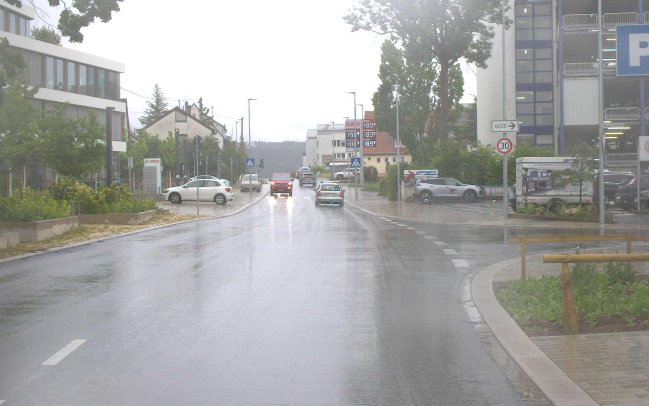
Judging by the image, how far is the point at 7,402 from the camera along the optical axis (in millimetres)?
7855

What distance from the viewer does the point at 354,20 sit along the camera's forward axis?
252 feet

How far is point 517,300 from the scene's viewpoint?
14.4 meters

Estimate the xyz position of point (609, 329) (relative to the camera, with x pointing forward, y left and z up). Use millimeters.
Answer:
(11379, -2822, -1275)

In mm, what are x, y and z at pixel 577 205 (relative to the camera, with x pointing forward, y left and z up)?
(41198, -9088, -249)

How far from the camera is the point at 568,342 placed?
10.9 m

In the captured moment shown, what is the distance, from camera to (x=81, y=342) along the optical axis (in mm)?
10843

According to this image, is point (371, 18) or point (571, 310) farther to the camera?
point (371, 18)

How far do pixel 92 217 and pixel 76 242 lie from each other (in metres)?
10.7

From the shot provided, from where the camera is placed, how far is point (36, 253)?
2338 centimetres

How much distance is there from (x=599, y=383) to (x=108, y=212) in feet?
104

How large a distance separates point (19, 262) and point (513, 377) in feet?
45.7

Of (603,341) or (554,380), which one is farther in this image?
(603,341)

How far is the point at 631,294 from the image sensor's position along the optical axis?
14.3 meters

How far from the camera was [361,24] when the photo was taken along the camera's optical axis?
75486mm

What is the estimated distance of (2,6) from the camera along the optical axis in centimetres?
2343

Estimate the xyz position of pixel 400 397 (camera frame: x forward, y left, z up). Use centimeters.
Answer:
(825, -56, -140)

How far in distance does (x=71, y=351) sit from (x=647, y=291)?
7.40 metres

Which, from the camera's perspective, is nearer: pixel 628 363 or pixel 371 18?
pixel 628 363

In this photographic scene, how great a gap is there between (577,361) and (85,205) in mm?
27124

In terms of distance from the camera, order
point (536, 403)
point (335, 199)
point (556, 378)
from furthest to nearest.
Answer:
point (335, 199) → point (556, 378) → point (536, 403)

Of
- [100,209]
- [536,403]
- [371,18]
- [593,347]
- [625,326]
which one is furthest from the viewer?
[371,18]

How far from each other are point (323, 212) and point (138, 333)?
57.6m
